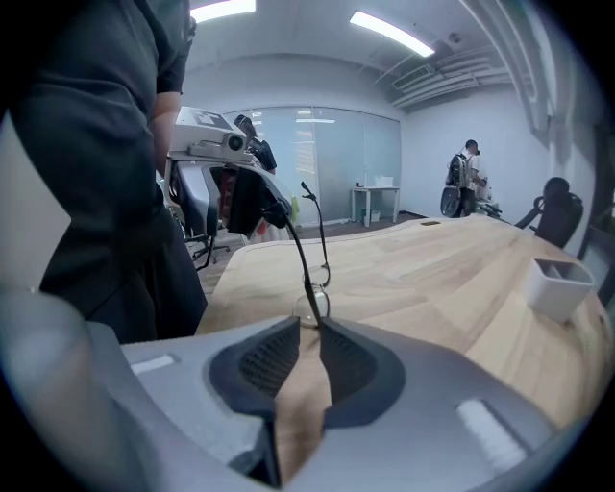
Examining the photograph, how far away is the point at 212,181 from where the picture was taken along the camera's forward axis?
9.3 centimetres

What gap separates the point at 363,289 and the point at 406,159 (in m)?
4.216

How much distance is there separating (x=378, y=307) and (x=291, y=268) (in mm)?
172

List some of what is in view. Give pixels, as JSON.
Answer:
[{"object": "glasses", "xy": [312, 305]}, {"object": "person", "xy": [466, 174]}]

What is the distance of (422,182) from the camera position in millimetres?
2713

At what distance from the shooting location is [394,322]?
0.151 meters

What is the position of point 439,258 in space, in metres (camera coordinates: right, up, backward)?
(0.293, -0.028, -0.259)

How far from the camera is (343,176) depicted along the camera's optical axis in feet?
9.375

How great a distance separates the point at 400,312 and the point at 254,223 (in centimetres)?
21.4

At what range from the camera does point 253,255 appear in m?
0.355

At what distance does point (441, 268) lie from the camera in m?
0.226

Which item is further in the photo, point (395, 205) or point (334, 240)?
point (395, 205)

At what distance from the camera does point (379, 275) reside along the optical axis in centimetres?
23.8

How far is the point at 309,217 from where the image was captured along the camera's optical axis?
3.028 m

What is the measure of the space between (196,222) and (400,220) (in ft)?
12.234

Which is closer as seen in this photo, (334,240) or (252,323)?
(252,323)

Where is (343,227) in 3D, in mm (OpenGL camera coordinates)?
(709, 370, -2902)

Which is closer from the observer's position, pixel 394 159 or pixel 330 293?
pixel 330 293
